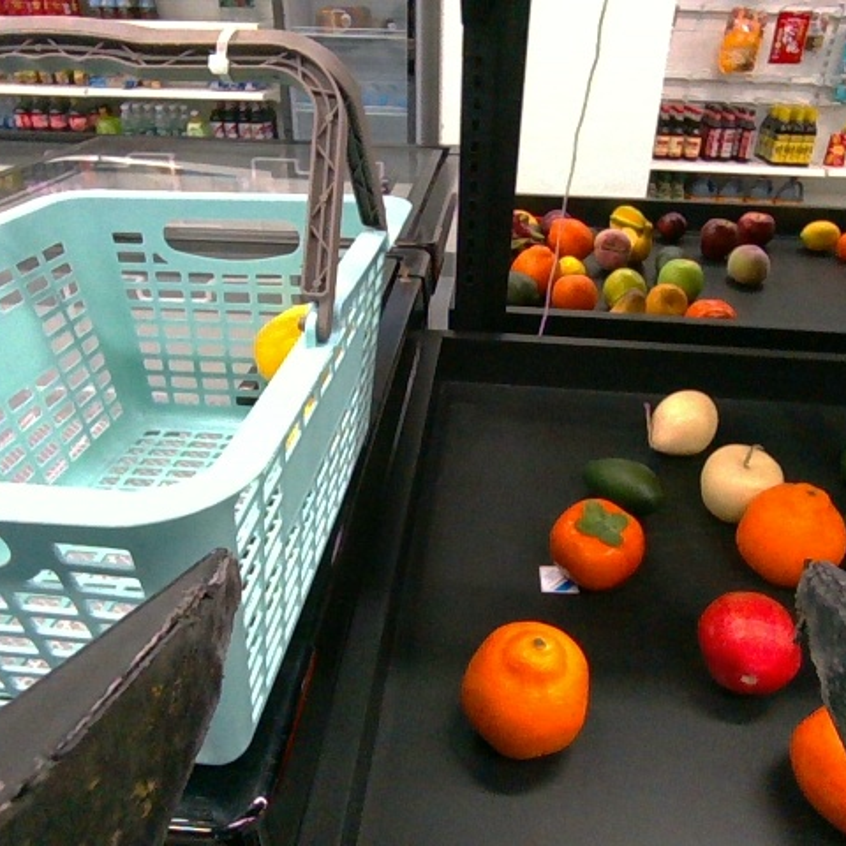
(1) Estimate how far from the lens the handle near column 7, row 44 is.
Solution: roughly 0.309 m
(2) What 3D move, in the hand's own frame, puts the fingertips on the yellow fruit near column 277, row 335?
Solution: left: 0.135 m, down: 0.122 m, forward: 0.390 m
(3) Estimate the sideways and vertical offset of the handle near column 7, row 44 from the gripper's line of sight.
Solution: left: 0.207 m, up: 0.063 m
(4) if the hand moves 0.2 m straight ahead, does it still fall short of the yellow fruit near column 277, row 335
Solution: yes
